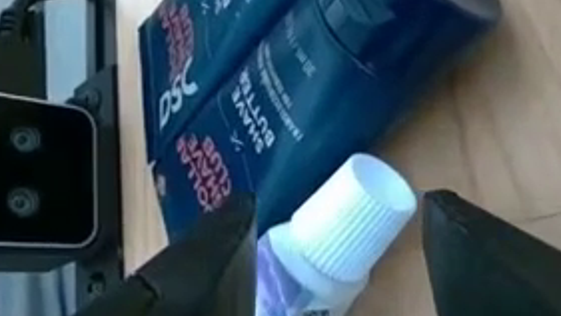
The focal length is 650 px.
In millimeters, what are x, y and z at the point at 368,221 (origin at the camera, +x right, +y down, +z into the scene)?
(15, 11, 114)

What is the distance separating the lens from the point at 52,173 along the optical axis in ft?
0.626

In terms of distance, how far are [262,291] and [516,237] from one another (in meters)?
0.050

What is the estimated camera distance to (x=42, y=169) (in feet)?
0.623

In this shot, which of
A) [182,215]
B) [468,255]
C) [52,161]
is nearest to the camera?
[468,255]

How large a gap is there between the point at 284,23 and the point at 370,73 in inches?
0.89

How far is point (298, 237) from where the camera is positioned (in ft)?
0.390

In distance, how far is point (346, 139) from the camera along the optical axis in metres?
0.120

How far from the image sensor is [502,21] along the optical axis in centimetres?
11.8

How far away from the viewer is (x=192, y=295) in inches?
2.73

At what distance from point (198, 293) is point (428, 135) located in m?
0.071

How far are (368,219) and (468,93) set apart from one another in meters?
0.032

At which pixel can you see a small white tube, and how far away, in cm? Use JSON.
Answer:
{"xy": [304, 285], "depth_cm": 11.7}

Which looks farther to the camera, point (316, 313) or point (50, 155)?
point (50, 155)

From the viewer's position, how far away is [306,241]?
0.385 ft

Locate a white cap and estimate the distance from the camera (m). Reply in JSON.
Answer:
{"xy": [358, 209], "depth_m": 0.114}

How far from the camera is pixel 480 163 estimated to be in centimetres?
11.9

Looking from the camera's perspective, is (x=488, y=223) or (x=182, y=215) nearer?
(x=488, y=223)

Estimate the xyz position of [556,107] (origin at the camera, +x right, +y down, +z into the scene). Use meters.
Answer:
(0.047, -0.009, 0.110)
